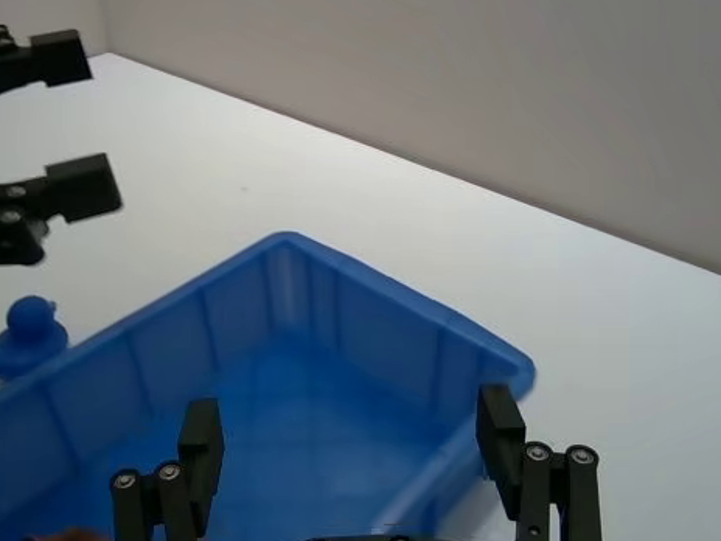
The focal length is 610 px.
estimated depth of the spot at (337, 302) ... 14.3 inches
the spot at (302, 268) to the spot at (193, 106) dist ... 16.4 inches
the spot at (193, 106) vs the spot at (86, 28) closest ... the spot at (193, 106)
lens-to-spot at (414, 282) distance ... 18.0 inches
